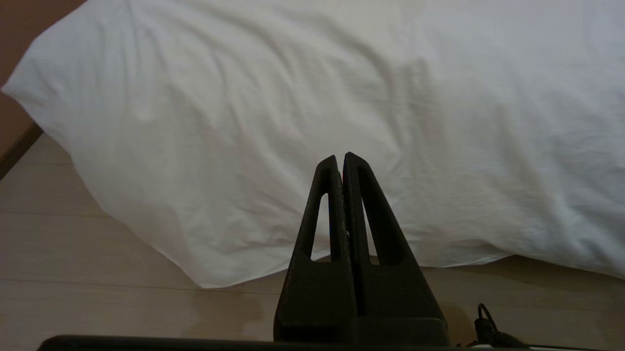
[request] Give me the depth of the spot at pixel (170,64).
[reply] about 42cm
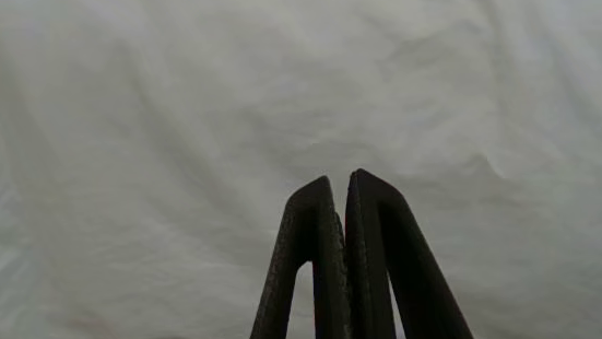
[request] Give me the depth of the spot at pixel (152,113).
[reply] about 41cm
